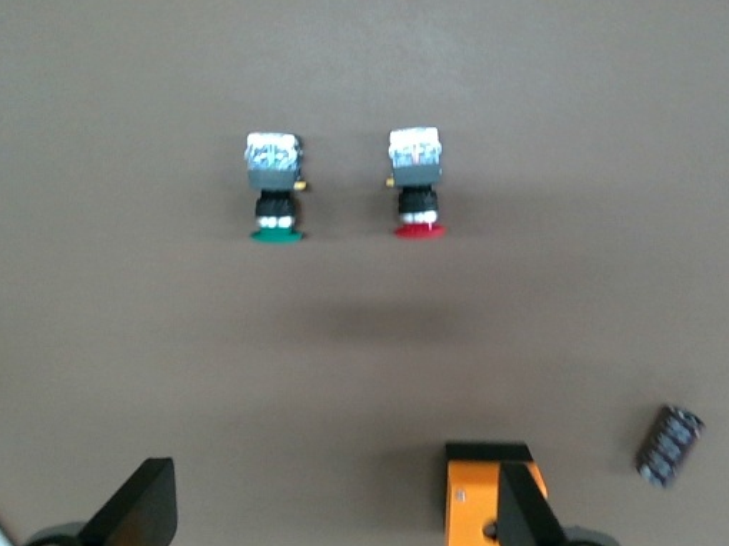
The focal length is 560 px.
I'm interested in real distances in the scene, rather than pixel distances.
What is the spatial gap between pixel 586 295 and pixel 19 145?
45.2 cm

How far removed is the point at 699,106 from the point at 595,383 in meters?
0.225

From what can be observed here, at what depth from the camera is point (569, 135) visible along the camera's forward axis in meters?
0.399

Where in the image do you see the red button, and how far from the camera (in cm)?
(416, 189), 39.6 cm

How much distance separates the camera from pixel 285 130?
410mm

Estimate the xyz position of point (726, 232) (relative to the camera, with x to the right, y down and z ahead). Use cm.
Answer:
(27.5, -3.1, 41.0)

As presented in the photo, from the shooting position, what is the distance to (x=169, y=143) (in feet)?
1.369

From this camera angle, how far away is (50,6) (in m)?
0.396

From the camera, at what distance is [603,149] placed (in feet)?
1.312

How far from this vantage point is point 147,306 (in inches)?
17.83

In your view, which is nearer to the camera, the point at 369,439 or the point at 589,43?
the point at 589,43

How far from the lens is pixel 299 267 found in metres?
0.437

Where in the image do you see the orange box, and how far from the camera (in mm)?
(480,532), 421 mm

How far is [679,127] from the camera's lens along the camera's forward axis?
39.3cm

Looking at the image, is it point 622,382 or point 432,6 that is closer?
point 432,6

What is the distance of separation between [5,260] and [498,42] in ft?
1.371

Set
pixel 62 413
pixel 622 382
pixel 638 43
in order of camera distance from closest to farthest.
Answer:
pixel 638 43, pixel 622 382, pixel 62 413

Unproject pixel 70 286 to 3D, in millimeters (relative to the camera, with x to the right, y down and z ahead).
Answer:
(-238, 11, 452)

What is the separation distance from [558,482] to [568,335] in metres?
0.137
